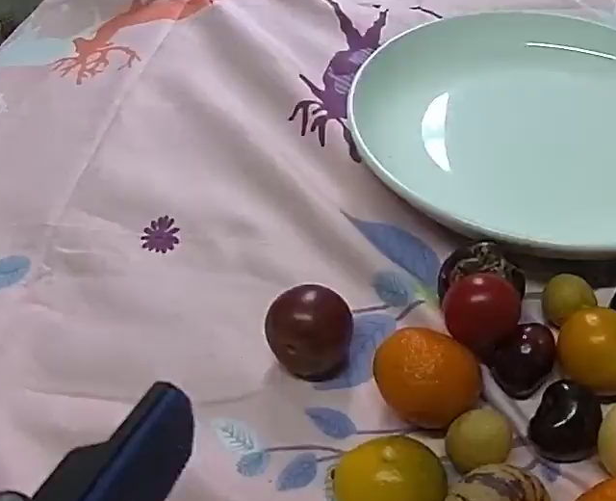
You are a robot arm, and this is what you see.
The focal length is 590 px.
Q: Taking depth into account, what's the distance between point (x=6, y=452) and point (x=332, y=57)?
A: Around 0.37 m.
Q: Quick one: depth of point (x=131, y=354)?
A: Around 0.29 m.
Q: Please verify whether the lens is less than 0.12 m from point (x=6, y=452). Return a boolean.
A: False
